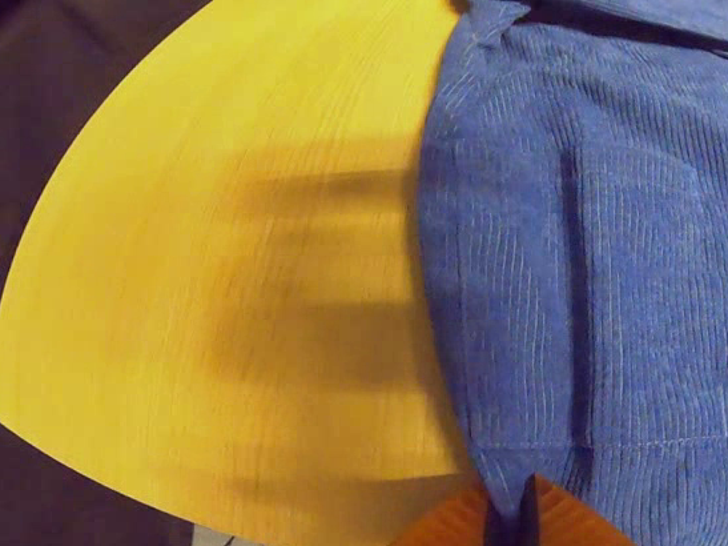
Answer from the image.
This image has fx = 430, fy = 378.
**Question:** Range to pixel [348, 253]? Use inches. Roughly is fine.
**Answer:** 7 inches.

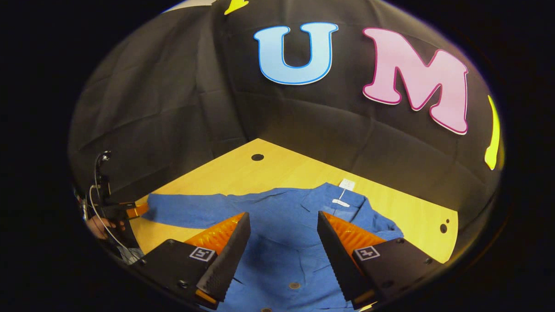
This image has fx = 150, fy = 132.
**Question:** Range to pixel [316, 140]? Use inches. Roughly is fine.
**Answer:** 22 inches.

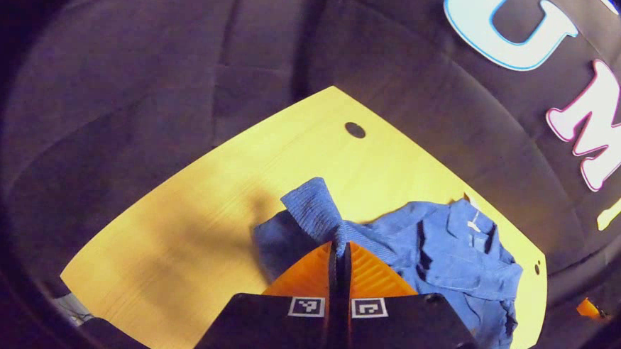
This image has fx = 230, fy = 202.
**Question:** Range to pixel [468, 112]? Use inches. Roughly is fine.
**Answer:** 16 inches.

